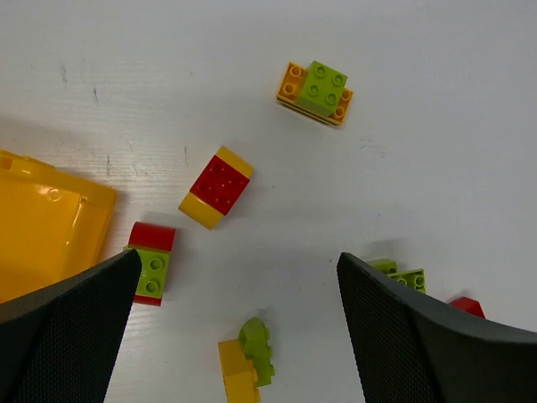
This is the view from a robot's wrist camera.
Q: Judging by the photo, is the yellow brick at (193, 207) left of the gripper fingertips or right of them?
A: left
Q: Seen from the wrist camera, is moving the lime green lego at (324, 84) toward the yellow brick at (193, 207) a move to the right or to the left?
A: left
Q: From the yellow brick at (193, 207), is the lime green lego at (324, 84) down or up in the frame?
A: up
